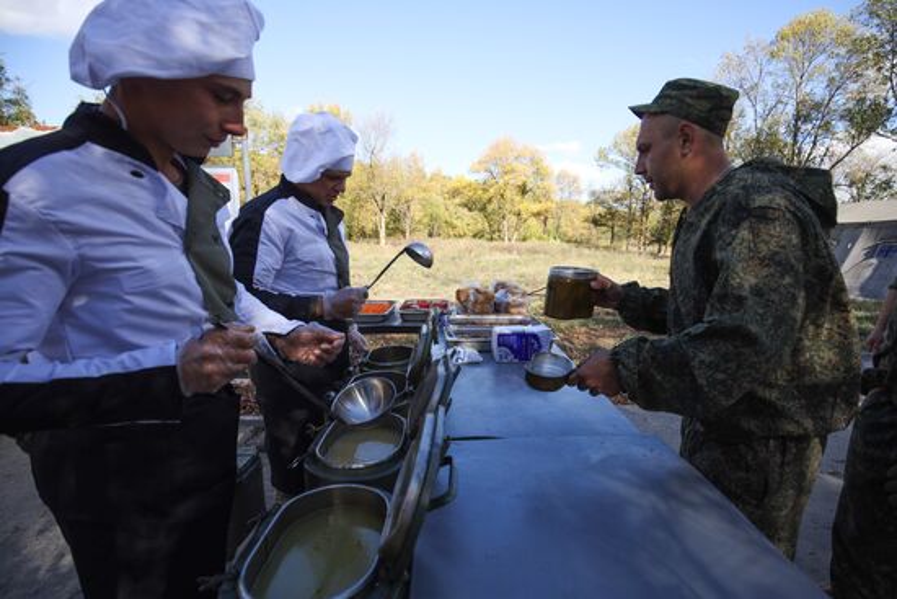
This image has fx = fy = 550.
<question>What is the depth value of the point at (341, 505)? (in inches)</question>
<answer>41 inches</answer>
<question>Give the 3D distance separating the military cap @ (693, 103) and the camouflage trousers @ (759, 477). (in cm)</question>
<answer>92 centimetres</answer>
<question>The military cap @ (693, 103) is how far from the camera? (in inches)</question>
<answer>55 inches</answer>
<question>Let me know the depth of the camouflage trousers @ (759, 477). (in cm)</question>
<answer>127 centimetres</answer>
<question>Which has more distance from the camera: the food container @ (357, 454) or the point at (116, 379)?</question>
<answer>the food container @ (357, 454)</answer>
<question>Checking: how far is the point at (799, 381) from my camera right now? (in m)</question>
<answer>1.23 metres</answer>
